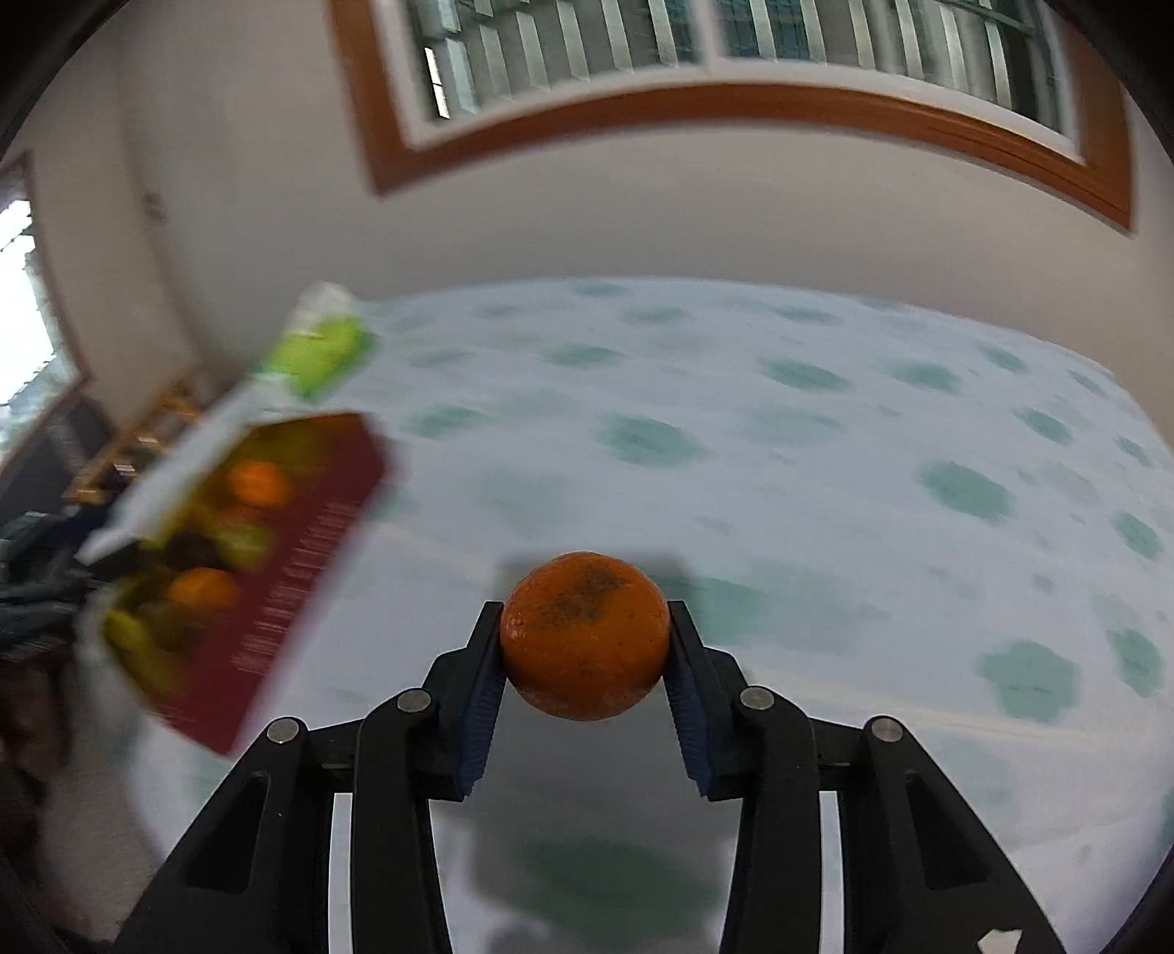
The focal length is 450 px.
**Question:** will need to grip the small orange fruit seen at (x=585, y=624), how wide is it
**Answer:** approximately 1.6 inches

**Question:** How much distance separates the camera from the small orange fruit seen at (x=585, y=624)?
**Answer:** approximately 3.9 inches

